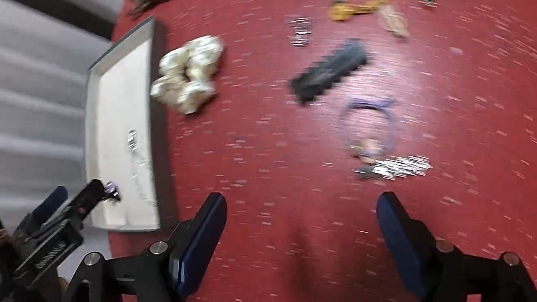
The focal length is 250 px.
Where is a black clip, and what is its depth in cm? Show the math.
Position in the image: (332, 71)
Endpoints: (293, 95), (365, 47)
Size in the image = √((365 - 293)² + (95 - 47)²) = 87 px
Actual size ≈ 8.0 cm
Distance from the camera = focal length · actual size / size in the image = 250 · 8.0 / 87 = 23.0 cm
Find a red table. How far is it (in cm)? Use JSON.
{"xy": [472, 56], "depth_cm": 18.9}
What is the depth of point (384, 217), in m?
0.104
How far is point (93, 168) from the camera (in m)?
0.324
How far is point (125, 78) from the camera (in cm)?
33.1
